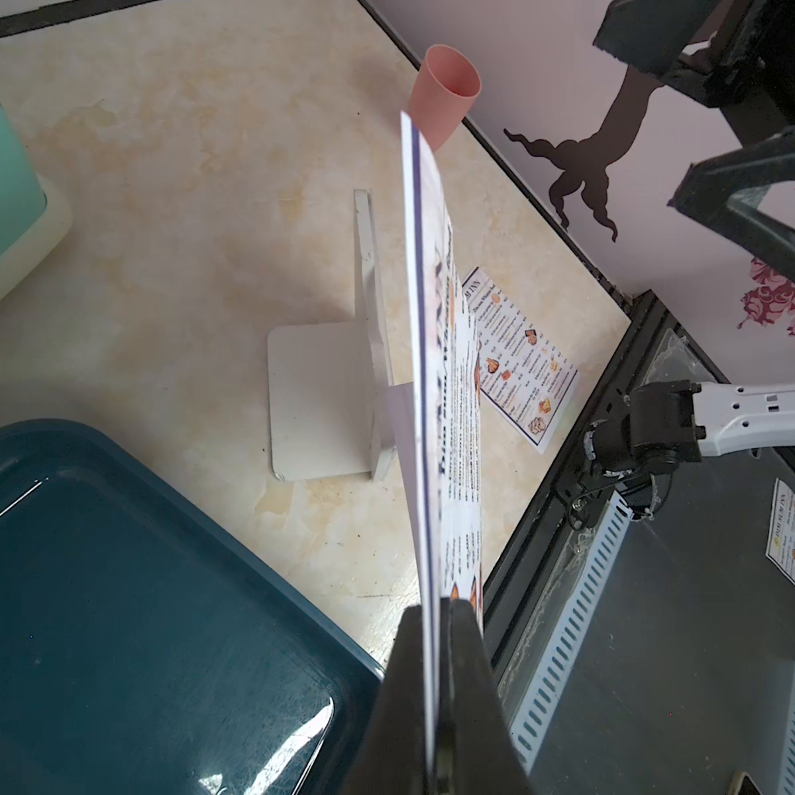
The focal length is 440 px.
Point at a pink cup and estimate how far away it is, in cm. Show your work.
Location: (435, 106)
Opposite edges: (415, 81), (466, 113)
Apparent size = √((466 - 415)² + (113 - 81)²) = 60 px
Actual size ≈ 7.2 cm
Depth = focal length · actual size / apparent size = 440 · 7.2 / 60 = 52.8 cm
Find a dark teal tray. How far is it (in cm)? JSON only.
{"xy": [42, 636], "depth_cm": 31.4}
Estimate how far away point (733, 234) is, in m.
0.15
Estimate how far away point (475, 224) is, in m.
0.63
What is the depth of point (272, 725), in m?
0.36
